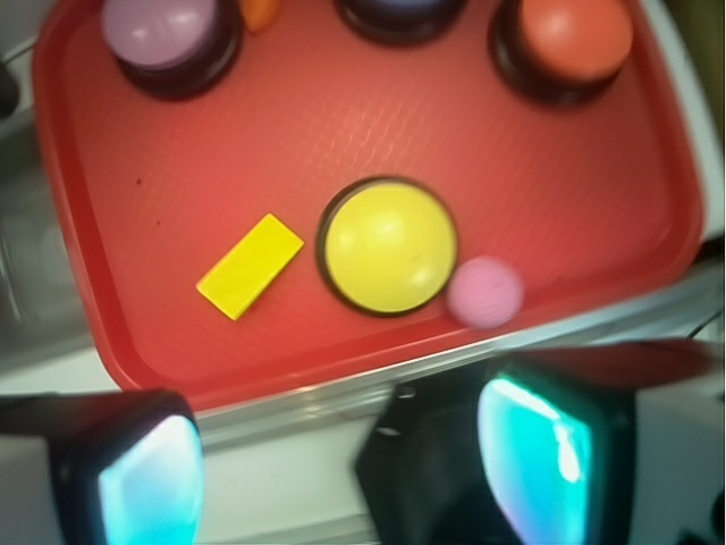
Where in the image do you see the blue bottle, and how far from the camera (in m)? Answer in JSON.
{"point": null, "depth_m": null}
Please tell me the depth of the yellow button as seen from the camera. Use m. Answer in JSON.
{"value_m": 0.204}
